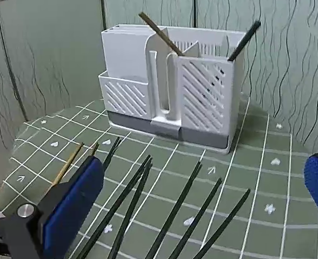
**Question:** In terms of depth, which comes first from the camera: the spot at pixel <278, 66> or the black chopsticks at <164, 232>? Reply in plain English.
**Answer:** Comparing the spot at pixel <278, 66> and the black chopsticks at <164, 232>, the smaller distance from the camera belongs to the black chopsticks at <164, 232>.

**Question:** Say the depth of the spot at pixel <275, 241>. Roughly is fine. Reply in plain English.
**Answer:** Seen from the camera, the spot at pixel <275, 241> lies at a depth of 27 cm.

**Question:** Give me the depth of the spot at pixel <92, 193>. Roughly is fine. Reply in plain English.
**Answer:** The estimated depth of the spot at pixel <92, 193> from the camera is 11 cm.

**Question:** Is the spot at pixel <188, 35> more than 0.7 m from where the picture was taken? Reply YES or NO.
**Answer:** NO

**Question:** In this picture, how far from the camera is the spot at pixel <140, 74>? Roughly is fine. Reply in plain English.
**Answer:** Looking through the camera, the spot at pixel <140, 74> is about 41 cm away.

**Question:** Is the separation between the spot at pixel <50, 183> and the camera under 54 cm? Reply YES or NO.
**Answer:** YES

